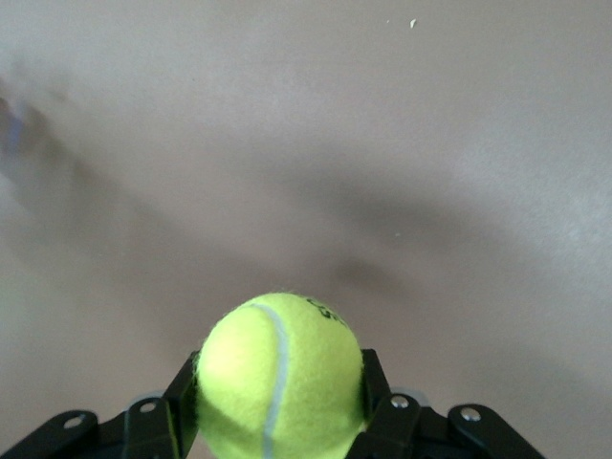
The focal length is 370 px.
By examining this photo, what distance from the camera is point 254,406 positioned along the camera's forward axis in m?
0.11

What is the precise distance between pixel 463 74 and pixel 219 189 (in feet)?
0.74

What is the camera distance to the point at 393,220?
281mm

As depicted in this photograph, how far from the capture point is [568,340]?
23.7cm

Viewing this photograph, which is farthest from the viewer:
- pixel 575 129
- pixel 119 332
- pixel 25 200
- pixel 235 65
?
pixel 25 200

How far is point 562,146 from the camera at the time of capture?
232 mm

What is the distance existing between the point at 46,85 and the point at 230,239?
0.33 meters

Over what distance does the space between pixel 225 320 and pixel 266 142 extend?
0.729 ft

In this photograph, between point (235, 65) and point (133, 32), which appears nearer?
point (235, 65)

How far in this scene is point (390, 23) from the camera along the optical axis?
10.75 inches

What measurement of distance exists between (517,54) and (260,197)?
0.22 meters

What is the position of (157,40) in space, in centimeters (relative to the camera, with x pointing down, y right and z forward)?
(-19.3, -15.3, 37.1)

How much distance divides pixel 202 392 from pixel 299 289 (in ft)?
0.65

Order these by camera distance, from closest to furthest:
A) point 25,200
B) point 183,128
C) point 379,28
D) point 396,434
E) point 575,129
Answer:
point 396,434, point 575,129, point 379,28, point 183,128, point 25,200

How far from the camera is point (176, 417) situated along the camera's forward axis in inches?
4.63

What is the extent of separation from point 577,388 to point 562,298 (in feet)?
0.19

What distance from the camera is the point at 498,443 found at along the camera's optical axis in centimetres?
9.2

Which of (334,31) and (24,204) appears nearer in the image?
(334,31)

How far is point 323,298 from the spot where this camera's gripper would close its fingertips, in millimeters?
147

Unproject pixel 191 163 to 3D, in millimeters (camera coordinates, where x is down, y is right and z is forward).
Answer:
(-66, -114, 361)

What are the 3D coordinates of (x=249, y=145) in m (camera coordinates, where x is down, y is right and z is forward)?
(-0.076, -0.053, 0.332)

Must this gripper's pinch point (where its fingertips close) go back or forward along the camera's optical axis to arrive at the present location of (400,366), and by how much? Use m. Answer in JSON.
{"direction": "forward", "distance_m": 0.121}

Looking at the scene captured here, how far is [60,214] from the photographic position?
45.2 centimetres

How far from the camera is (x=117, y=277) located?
416 millimetres

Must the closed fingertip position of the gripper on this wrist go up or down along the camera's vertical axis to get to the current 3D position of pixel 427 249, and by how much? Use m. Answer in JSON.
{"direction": "up", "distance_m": 0.046}

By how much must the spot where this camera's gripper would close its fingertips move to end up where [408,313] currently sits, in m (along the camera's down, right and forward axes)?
(0.002, 0.087, 0.116)

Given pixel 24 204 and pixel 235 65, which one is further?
pixel 24 204
